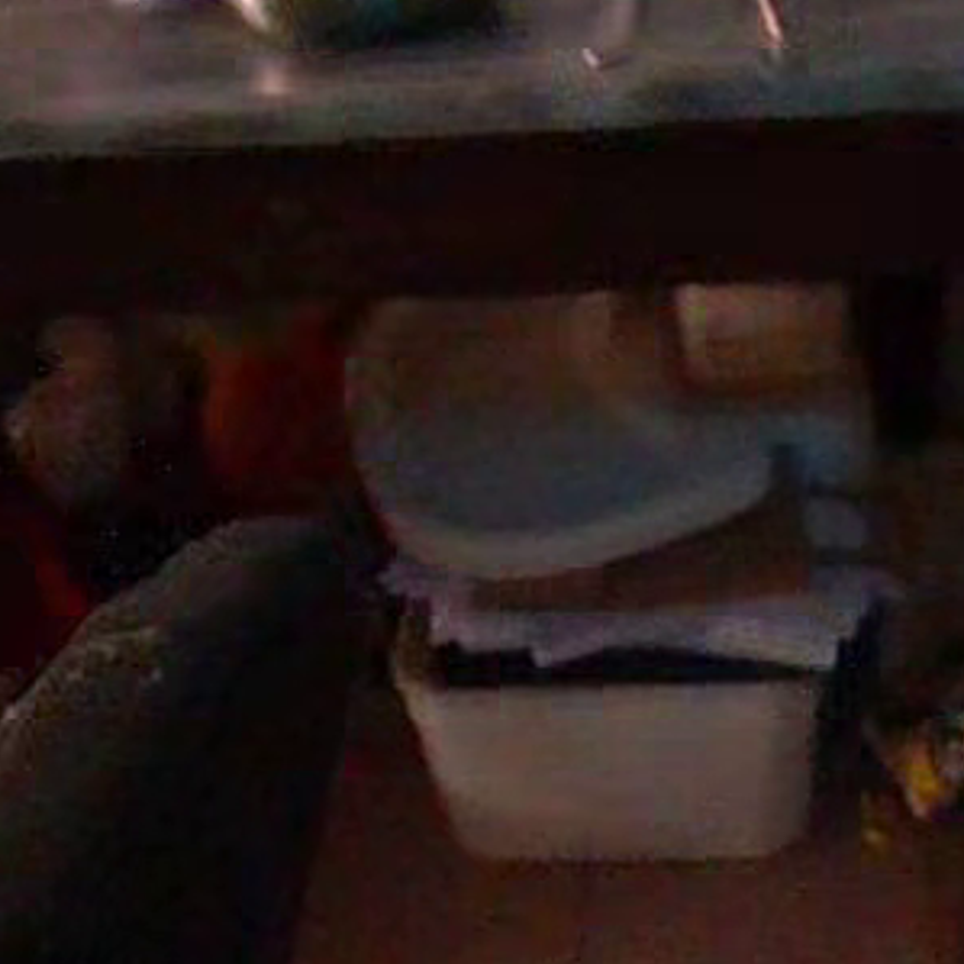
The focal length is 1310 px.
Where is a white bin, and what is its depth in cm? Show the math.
Pixel: (559, 772)
Endpoints: (421, 733), (810, 791)
Size in pixels = √((810 - 421)² + (791 - 733)²) = 393 px
Physical size ≈ 30.1 cm
Depth = focal length × physical size / size in pixels = 1310 × 30.1 / 393 = 100.3 cm
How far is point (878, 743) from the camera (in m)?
1.033
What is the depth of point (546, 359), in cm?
108.4
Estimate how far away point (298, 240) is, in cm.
49.1
